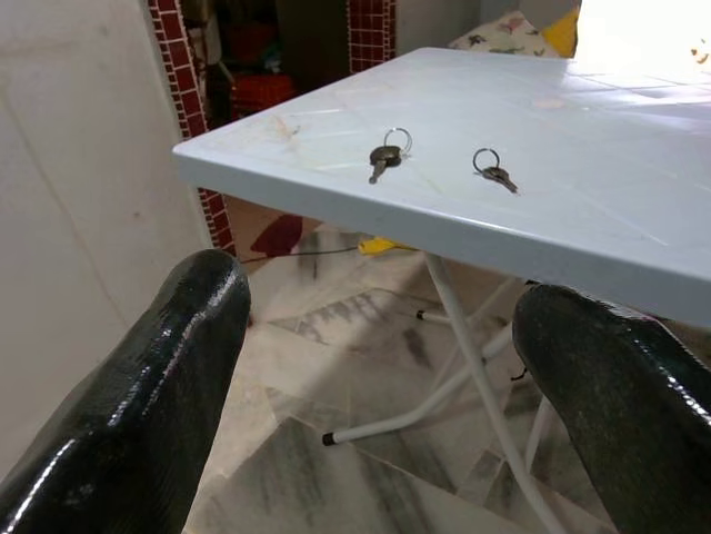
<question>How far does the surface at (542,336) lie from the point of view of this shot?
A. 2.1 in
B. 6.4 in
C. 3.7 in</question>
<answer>C</answer>
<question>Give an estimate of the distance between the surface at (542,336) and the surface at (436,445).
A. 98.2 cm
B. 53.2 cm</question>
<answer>A</answer>
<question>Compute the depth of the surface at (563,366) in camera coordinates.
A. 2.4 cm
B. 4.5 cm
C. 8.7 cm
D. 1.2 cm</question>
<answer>C</answer>
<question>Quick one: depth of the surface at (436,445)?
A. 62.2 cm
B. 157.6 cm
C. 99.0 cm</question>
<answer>C</answer>
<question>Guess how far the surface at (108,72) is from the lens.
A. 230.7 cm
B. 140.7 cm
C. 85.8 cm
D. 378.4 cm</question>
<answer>C</answer>
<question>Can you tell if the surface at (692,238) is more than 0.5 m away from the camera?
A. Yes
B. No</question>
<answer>B</answer>
